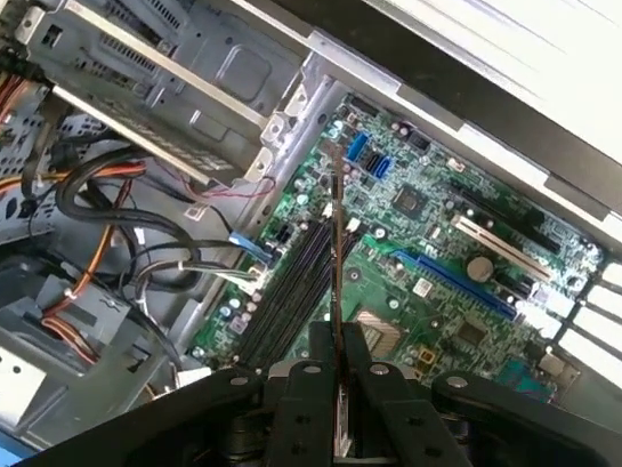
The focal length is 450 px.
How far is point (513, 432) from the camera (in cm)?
9.4
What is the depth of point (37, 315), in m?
0.31
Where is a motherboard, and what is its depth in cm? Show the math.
Pixel: (463, 275)
Endpoints: (270, 221), (551, 393)
Apparent size = √((551 − 270)² + (393 − 221)²) = 329 px
Real size ≈ 24.7 cm
Depth = focal length × real size / apparent size = 450 × 24.7 / 329 = 33.8 cm
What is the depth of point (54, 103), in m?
0.22
